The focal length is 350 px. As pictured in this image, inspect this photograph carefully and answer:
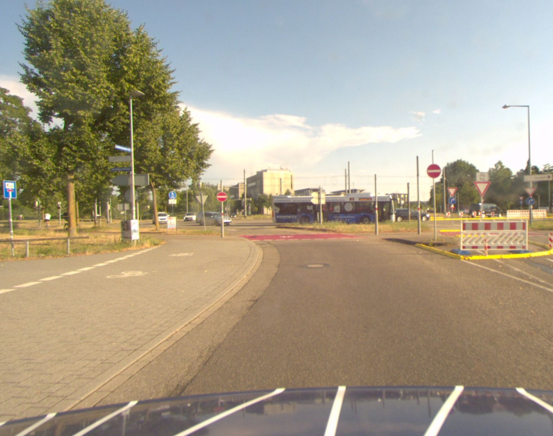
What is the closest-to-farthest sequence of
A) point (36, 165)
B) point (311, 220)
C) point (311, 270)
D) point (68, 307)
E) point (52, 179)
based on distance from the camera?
point (68, 307) < point (311, 270) < point (36, 165) < point (52, 179) < point (311, 220)

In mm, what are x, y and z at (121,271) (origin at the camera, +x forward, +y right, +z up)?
(10912, -4197, -1511)

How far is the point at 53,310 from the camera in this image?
6.94 meters

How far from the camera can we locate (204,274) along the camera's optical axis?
984 centimetres

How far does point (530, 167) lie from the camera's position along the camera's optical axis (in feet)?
220

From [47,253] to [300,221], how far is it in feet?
73.3

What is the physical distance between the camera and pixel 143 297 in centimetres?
753

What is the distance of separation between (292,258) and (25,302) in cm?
681

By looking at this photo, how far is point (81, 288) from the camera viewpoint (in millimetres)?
8713

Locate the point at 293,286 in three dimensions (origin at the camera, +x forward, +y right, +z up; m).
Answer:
(7.77, 0.46, -1.51)

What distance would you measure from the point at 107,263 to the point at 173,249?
389 cm

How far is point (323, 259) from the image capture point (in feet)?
37.8

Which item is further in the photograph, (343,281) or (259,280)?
(259,280)

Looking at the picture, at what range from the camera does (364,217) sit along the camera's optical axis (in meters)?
32.0

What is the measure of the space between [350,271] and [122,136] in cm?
1541

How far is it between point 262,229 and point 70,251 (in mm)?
15999

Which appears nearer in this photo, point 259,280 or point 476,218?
point 259,280

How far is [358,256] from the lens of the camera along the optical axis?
12.6m

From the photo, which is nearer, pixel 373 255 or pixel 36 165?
pixel 373 255

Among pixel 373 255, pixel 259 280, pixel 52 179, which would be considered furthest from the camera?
pixel 52 179

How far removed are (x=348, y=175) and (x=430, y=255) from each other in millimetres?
43988

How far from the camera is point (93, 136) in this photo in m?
18.4

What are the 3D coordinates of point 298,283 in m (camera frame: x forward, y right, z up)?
(7.98, 0.58, -1.49)
